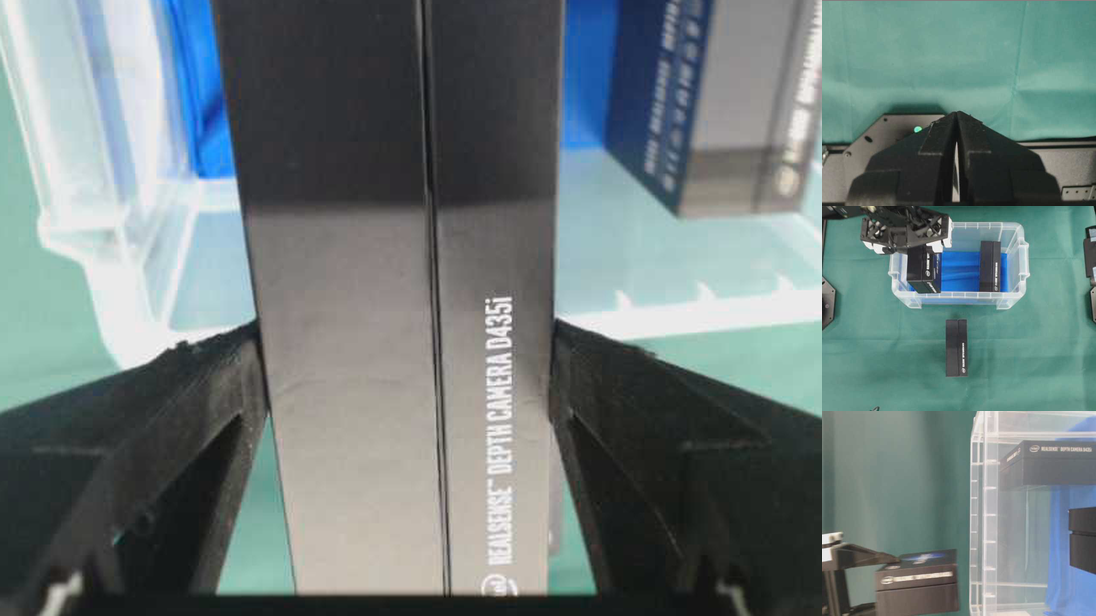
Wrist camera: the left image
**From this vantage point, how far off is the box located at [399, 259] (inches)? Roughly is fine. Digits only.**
6

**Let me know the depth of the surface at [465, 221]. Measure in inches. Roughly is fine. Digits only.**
6

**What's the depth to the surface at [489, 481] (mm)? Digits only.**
164

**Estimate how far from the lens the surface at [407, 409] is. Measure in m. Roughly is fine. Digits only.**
0.16

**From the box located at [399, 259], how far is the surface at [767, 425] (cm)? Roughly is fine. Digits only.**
7

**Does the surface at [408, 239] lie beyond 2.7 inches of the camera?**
Yes

